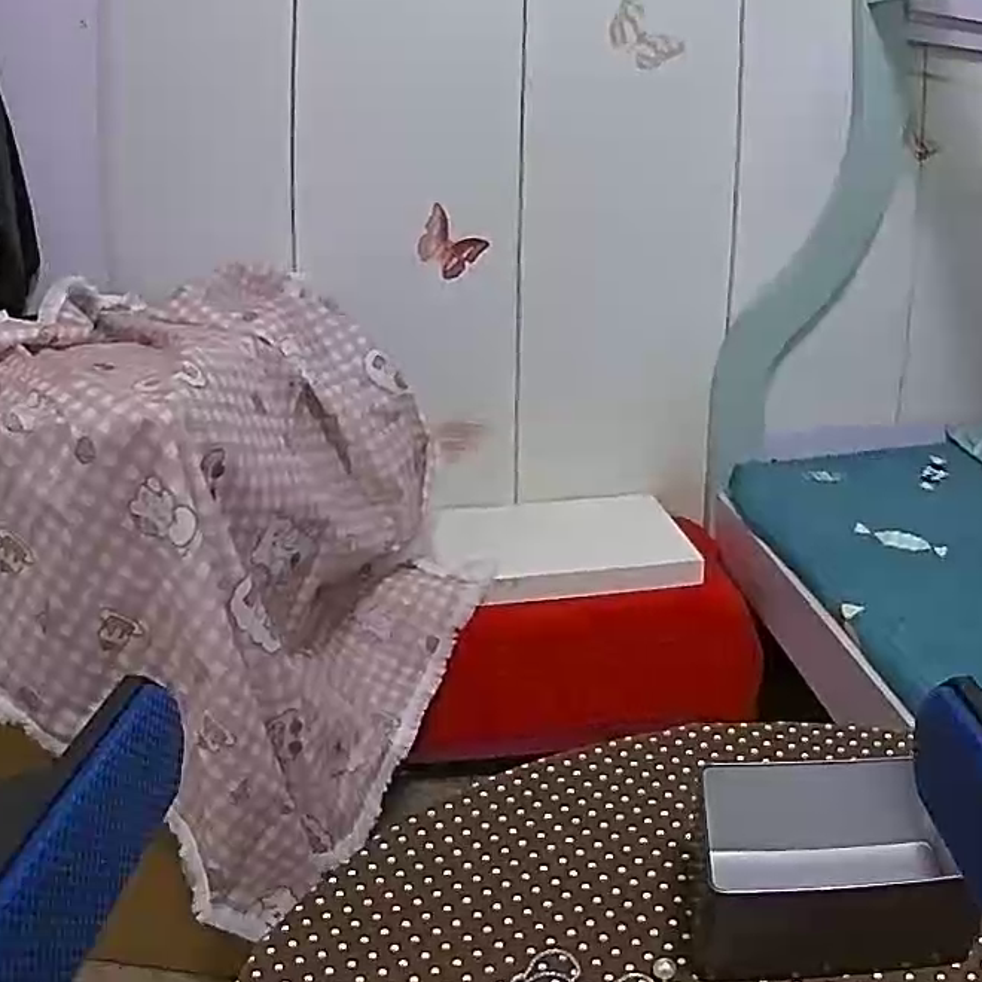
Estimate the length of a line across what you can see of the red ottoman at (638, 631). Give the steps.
Actual size ≈ 50.7 cm
Edges: (449, 662), (752, 614)
Size in pixels = √((752 - 449)² + (662 - 614)²) = 307 px
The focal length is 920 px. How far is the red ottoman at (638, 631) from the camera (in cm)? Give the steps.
Distance = focal length × actual size / size in pixels = 920 × 50.7 / 307 = 151.9 cm
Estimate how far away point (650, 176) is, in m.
1.589
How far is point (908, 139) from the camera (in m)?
1.630
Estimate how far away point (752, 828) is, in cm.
39.5
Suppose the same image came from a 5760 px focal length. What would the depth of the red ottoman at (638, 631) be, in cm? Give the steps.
Distance = focal length × actual size / size in pixels = 5760 × 50.7 / 307 = 951.2 cm
